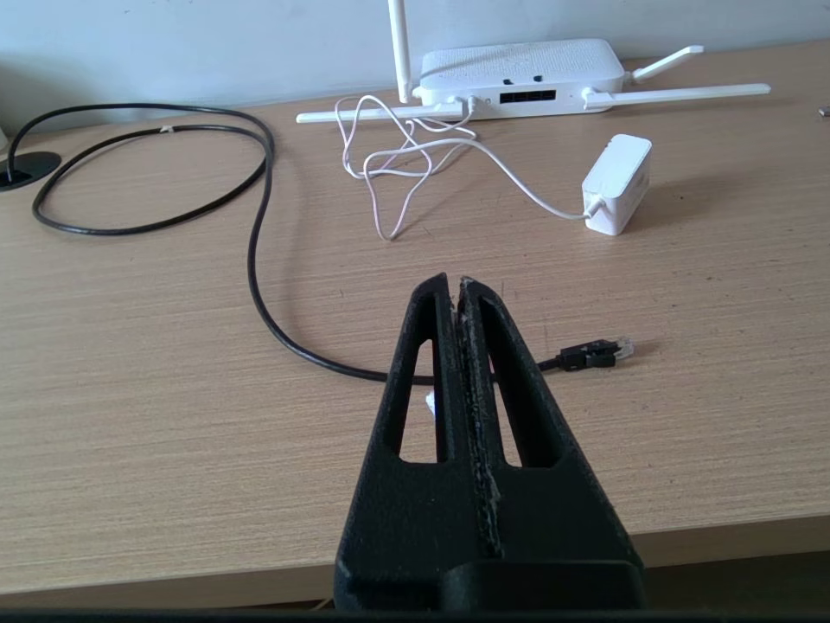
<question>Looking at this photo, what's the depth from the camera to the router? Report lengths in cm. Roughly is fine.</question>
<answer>56</answer>
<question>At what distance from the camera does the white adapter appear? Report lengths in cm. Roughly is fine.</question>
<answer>39</answer>
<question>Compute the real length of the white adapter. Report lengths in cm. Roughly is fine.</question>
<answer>7</answer>
